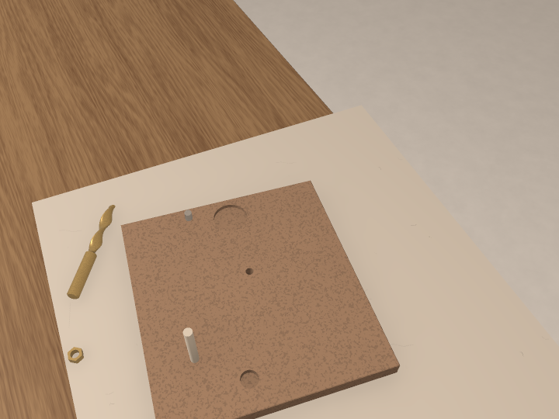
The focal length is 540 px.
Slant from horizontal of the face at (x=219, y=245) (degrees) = 0 deg
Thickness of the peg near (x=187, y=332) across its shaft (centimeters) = 0.6 centimetres
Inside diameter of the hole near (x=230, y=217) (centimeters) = 2.8 centimetres
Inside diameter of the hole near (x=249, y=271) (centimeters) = 0.6 centimetres
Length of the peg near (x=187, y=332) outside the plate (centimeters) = 4.2 centimetres
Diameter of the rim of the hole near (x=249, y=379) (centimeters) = 1.3 centimetres
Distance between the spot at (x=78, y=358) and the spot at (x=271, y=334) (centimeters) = 13.8 centimetres
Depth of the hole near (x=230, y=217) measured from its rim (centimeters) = 0.4 centimetres
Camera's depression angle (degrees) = 51 deg
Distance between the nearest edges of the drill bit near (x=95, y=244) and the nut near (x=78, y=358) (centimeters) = 4.1 centimetres
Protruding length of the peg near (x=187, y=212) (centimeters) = 0.7 centimetres
